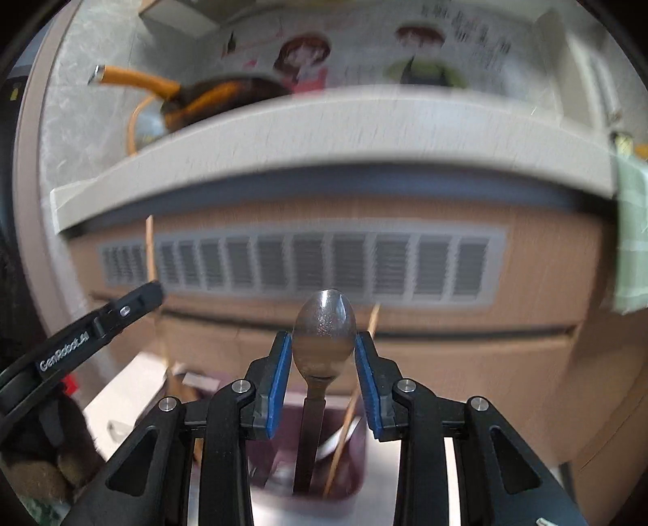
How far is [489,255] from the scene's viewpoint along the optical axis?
0.628ft

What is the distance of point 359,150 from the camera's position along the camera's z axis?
0.166 meters

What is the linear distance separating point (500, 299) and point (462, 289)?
4.7 cm

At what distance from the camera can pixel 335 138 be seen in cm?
16.6

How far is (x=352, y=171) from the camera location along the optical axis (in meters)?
0.197

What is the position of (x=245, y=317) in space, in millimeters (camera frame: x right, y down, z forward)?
(-90, 50, 282)

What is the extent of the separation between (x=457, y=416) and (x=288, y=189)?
209 millimetres

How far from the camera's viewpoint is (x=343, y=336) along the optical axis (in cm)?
12.3

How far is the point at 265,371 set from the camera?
0.089 meters

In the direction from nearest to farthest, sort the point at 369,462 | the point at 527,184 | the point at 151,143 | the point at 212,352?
the point at 527,184 → the point at 369,462 → the point at 212,352 → the point at 151,143

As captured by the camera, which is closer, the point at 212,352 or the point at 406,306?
the point at 406,306

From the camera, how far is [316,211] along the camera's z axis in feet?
0.711

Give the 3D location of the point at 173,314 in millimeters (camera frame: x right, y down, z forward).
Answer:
(-227, 61, 328)

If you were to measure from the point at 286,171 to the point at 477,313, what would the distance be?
0.755ft

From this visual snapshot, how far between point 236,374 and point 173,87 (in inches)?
19.88

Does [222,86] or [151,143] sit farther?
[151,143]

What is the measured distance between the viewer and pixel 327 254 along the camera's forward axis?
0.750 feet

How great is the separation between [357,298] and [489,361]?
0.580ft

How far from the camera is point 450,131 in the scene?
144mm

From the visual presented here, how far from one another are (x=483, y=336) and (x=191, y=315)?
374mm

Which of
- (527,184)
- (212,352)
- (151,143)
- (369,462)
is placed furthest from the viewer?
(151,143)

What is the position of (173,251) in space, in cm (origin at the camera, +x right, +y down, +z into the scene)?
(-18.6, -2.9, 27.2)

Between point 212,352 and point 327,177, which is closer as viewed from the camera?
point 327,177
